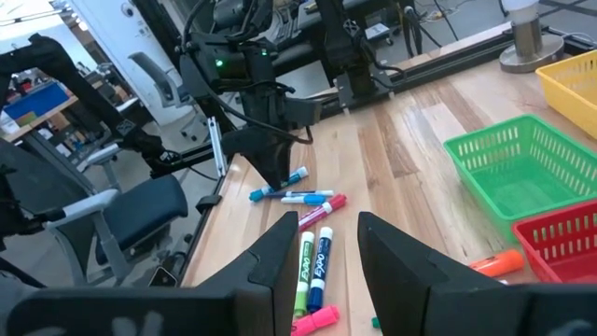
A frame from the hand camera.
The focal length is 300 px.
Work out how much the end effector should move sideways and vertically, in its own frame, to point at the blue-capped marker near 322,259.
right 0.017 m, then down 0.188 m
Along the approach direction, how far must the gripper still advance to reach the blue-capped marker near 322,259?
0.226 m
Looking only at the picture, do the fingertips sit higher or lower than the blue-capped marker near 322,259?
higher
